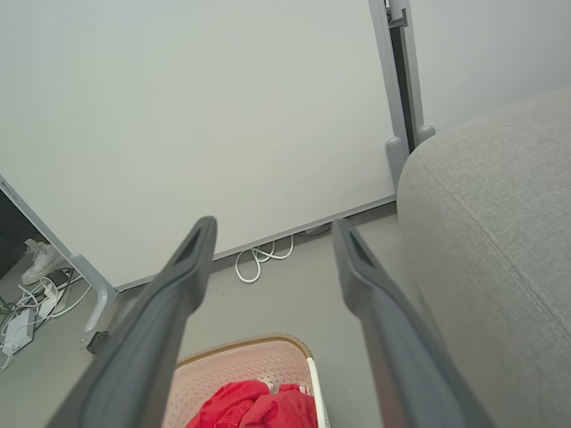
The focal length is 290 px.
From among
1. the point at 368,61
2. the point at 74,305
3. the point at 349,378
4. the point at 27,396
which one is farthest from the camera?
the point at 74,305

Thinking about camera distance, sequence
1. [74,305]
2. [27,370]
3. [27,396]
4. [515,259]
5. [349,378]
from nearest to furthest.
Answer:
[515,259] → [349,378] → [27,396] → [27,370] → [74,305]

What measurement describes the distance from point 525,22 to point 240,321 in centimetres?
91.6

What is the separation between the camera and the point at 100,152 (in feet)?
2.207

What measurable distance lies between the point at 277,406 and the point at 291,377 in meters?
0.104

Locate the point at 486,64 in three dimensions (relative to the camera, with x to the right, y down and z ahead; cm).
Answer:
(43.9, -32.7, 62.5)

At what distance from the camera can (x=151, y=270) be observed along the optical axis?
0.877m

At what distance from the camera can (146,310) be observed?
0.068 metres

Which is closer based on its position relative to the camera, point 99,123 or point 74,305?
point 99,123

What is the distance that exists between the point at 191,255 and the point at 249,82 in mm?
608

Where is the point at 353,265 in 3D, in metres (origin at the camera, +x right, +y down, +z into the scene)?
(0.020, 0.015, 0.085)

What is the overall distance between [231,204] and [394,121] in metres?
0.453

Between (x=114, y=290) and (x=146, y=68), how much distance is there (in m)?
0.688

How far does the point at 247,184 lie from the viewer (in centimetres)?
74.4

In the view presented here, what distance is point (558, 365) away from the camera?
0.603 ft

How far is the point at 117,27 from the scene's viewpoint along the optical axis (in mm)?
543

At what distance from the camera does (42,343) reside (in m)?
0.934

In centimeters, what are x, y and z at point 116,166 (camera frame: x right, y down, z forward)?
(-41.6, -11.6, 69.4)

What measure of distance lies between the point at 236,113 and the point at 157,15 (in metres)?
0.236

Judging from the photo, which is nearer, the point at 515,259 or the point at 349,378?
the point at 515,259

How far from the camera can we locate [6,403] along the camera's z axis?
0.759 metres

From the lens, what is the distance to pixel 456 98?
666mm

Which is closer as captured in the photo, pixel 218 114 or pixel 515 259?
pixel 515 259
